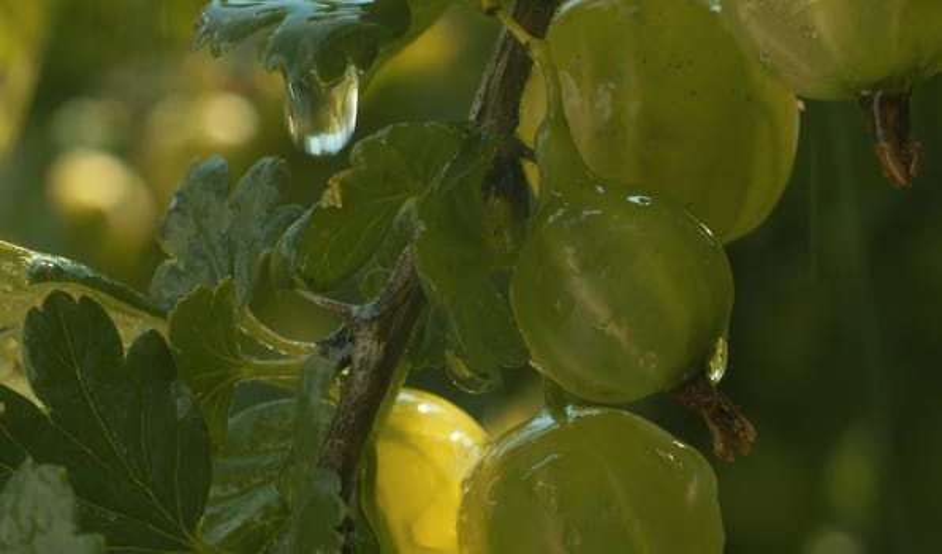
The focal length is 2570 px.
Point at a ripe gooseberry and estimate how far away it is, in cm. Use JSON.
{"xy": [615, 277], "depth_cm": 17.5}
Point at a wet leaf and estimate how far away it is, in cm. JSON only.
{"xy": [366, 201], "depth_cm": 19.7}
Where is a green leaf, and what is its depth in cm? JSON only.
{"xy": [466, 271], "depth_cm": 18.8}
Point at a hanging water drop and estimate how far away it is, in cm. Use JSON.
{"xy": [322, 111], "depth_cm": 20.5}
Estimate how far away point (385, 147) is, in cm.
19.3
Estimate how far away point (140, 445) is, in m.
0.19
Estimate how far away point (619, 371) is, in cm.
17.5
